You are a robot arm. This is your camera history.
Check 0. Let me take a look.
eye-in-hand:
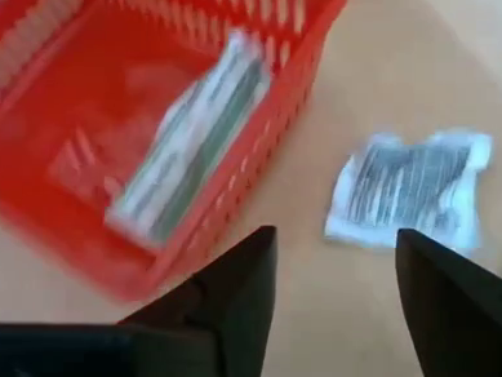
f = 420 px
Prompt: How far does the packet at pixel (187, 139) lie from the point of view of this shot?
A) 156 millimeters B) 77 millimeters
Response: A

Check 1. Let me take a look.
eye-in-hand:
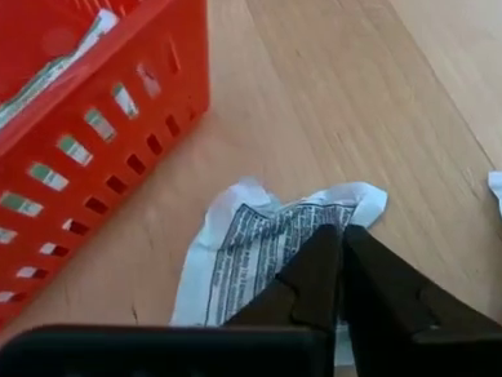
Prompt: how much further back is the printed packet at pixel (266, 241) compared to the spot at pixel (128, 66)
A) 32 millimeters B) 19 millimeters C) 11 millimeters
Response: A

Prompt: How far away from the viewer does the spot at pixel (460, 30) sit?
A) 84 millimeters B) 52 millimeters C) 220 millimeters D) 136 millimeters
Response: D

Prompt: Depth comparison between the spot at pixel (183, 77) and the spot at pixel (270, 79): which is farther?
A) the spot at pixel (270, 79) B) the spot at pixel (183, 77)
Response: A

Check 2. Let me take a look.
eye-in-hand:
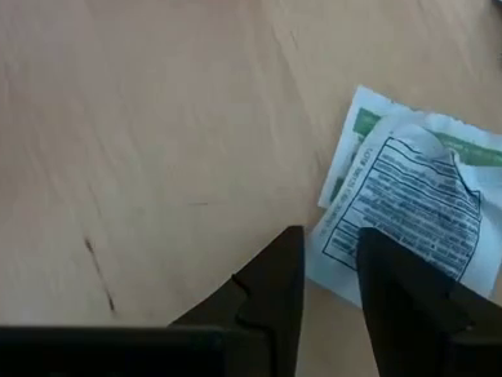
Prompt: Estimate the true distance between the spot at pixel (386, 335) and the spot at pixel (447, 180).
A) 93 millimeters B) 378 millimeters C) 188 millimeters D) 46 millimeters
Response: D

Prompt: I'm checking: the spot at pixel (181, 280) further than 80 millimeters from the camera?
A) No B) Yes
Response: B

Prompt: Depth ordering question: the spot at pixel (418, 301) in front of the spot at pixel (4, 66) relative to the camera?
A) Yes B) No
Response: A

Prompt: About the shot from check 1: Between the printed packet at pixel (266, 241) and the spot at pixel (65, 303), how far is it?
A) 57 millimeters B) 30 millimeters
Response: A

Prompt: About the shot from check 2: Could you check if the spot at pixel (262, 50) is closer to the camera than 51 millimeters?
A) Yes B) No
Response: B

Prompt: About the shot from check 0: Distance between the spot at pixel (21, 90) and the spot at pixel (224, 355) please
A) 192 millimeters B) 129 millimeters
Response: A

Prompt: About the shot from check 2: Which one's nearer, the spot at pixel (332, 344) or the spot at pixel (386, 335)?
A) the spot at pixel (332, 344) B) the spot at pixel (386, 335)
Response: B

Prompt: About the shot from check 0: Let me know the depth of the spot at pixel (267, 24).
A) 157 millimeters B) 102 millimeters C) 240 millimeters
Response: A

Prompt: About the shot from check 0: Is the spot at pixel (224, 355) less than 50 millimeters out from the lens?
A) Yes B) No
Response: B

